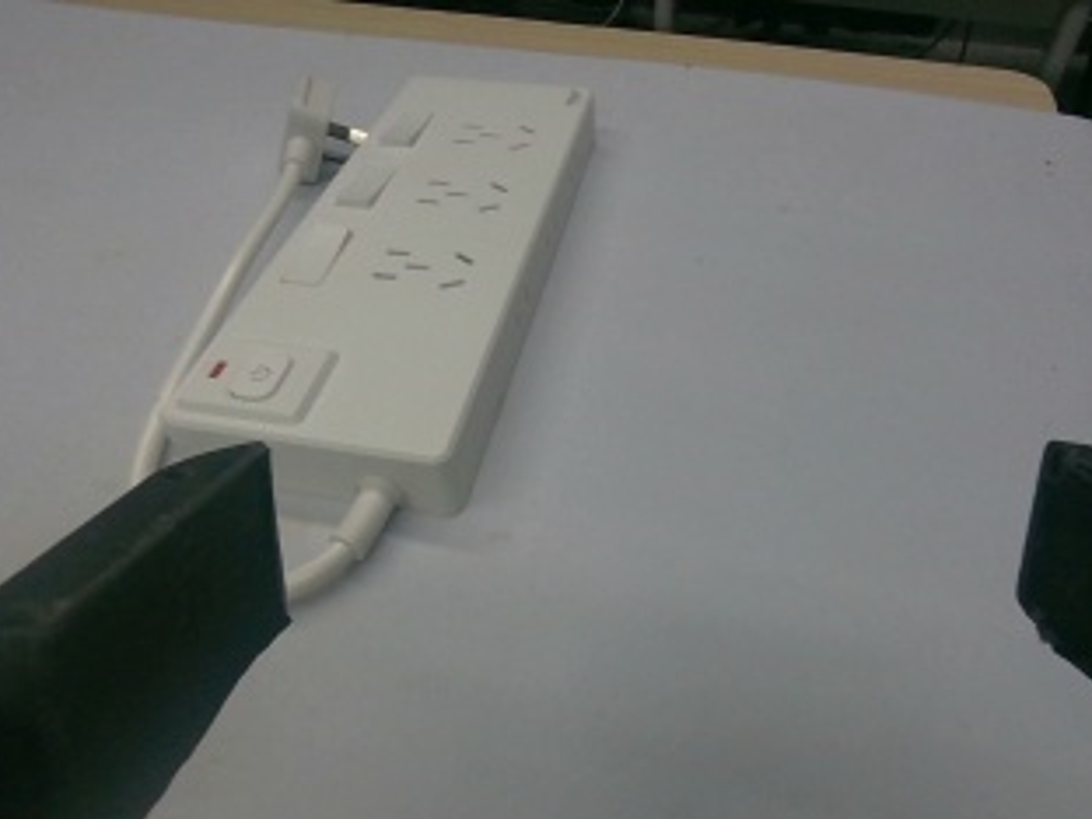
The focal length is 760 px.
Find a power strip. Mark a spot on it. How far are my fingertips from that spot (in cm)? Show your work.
Where the fingertips would meet: pixel (636, 463), depth ≈ 11.2 cm
Power strip: pixel (351, 369), depth ≈ 22.1 cm
Forward = object depth - fingertip depth = 22.1 - 11.2 = 10.9 cm
Right of the fingertips ≈ -7.4 cm
Down from the fingertips ≈ -2.1 cm
Straight-line distance = √(forward² + right² + down²) = √(10.9² + (-7.4)² + (-2.1)²) = 13.3 cm
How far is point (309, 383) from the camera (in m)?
0.215
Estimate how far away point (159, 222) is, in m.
0.318
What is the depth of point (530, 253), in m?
0.258
